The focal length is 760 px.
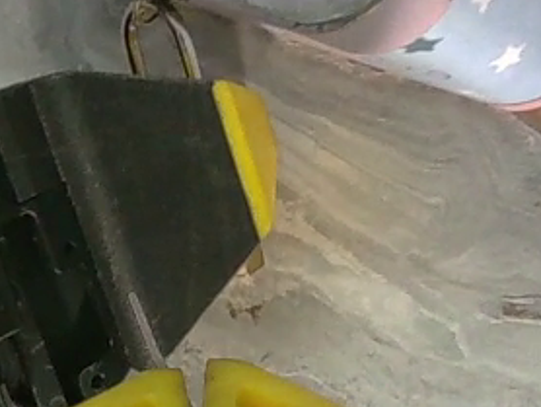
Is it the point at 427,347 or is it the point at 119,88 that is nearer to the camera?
the point at 119,88

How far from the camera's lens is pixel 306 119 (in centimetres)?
20.0

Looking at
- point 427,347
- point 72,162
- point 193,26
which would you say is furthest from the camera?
point 193,26

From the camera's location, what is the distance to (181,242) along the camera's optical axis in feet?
0.490

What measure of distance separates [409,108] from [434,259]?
0.117 feet

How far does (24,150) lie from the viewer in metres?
0.134

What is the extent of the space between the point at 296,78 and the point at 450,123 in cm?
4.6

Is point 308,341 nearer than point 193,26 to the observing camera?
Yes

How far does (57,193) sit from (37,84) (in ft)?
0.067

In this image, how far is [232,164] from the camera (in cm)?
15.8

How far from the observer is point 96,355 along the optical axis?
0.147 metres

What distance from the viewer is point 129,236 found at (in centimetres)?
14.2

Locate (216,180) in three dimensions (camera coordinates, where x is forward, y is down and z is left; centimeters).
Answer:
(15.5, -0.5, 1.1)

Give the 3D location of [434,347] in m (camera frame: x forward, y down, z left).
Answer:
(0.173, 0.031, -0.035)

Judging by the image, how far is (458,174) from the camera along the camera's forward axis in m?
0.173

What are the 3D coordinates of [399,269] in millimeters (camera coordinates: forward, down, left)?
(179, 15, -29)

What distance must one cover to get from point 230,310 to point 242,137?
0.218 ft

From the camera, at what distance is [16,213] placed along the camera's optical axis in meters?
0.135

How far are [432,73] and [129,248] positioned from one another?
0.063m

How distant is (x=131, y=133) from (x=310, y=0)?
0.155ft

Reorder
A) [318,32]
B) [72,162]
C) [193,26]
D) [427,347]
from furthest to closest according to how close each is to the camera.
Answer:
1. [193,26]
2. [427,347]
3. [72,162]
4. [318,32]

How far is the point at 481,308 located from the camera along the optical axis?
167 millimetres

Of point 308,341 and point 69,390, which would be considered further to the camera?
point 308,341
